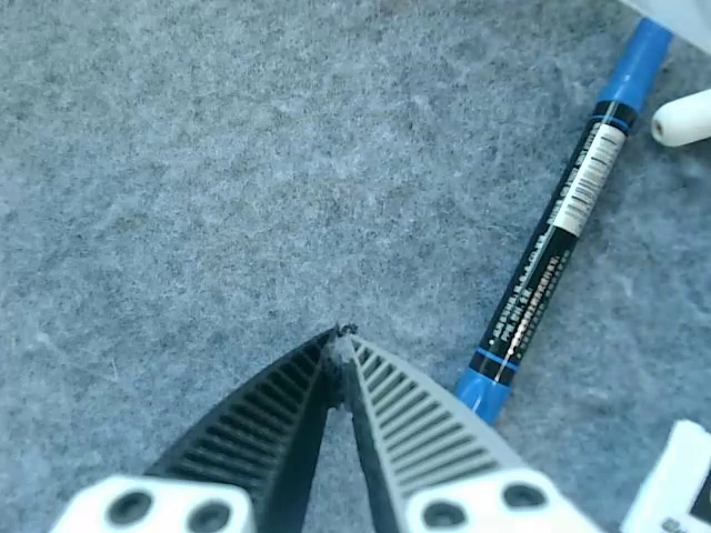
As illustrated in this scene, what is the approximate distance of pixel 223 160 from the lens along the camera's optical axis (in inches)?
6.11

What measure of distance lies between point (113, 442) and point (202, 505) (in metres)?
0.09

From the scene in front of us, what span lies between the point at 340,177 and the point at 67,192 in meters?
0.09

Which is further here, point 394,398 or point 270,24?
point 270,24

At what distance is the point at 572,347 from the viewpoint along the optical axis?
0.13 m

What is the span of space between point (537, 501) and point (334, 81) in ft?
0.41

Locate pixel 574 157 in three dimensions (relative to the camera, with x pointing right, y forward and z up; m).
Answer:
(0.057, 0.136, 0.030)

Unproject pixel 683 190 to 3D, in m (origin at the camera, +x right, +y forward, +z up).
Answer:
(0.085, 0.133, 0.021)

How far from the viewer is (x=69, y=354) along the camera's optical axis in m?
0.15

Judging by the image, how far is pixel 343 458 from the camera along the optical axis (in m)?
0.14

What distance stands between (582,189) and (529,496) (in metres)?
0.09

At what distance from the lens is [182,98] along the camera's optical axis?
0.525 ft

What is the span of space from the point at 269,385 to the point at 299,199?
0.06m

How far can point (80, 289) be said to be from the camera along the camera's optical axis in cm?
15.5

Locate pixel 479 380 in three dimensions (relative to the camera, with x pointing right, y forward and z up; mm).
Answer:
(30, 129, -29)

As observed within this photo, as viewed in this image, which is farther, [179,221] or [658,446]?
[179,221]

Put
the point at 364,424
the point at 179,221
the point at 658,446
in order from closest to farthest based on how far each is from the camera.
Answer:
the point at 364,424
the point at 658,446
the point at 179,221

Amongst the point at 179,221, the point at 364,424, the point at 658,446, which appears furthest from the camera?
the point at 179,221

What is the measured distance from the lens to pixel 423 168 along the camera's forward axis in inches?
5.74

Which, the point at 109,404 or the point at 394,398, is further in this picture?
the point at 109,404

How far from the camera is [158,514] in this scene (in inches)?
2.71

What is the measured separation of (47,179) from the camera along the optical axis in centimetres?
16.1

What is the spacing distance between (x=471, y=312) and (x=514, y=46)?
0.08 meters
